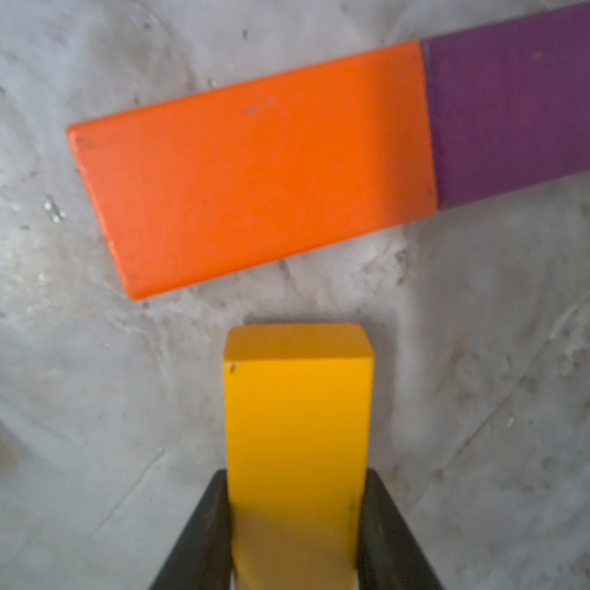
1. How much should the claw move across and up or down to aim at the amber block located at (297, 435)?
[1] left 0.0 centimetres and down 2.7 centimetres
[2] left 0.0 centimetres and up 2.7 centimetres
2
2. Can you tell how far the amber block located at (297, 435) is from the camera?
[1] 2.5 centimetres
[2] 7.6 centimetres
[3] 1.4 centimetres
[4] 4.4 centimetres
2
